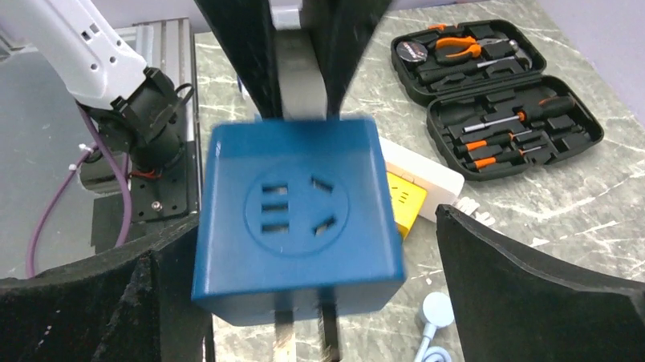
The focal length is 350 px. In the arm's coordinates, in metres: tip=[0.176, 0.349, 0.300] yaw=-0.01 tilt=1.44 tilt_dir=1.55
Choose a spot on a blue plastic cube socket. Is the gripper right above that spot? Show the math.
Blue plastic cube socket: at (298, 249)
Spot straight below the gripper: (333, 211)
Error right in the picture ≈ -0.010 m
Error up in the picture ≈ -0.031 m
Picture right, in the arm's axes = (cos(yaw), sin(yaw)) = (cos(-0.01), sin(-0.01)) = (1.000, -0.010)
Picture up, in the arm's axes = (-sin(yaw), cos(yaw)) = (0.010, 1.000)
Move = error right × picture right + error up × picture up = -0.010 × (1.000, -0.010) + (-0.031) × (0.010, 1.000) = (-0.010, -0.031) m
Target = tip + move = (0.176, 0.349) + (-0.010, -0.031) = (0.166, 0.318) m
Distance to move = √((-0.010)² + (-0.031)²) = 0.033 m
Lined up (within 0.02 m)? 0.033 ≥ 0.02, so no
